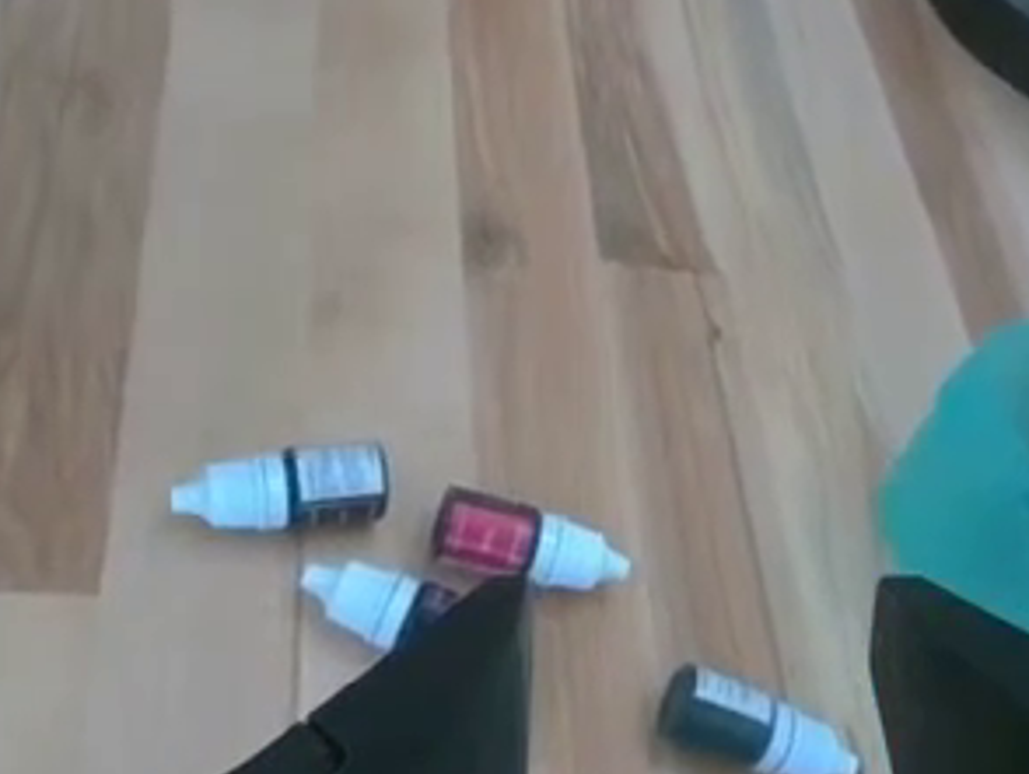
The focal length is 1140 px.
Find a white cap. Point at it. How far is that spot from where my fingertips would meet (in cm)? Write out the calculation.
Where the fingertips would meet: at (706, 617), depth ~ 10.9 cm
White cap: at (236, 492), depth ~ 25.9 cm
Ahead = object depth - fingertip depth = 25.9 - 10.9 = 15.0 cm
Right of the fingertips ~ -9.2 cm
Down from the fingertips ~ -0.3 cm
Total distance = sqrt(ahead**2 + right**2 + down**2) = sqrt(15.0**2 + (-9.2)**2 + (-0.3)**2) = 17.6 cm
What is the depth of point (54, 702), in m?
0.24
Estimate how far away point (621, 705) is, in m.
0.28
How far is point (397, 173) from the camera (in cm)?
34.5
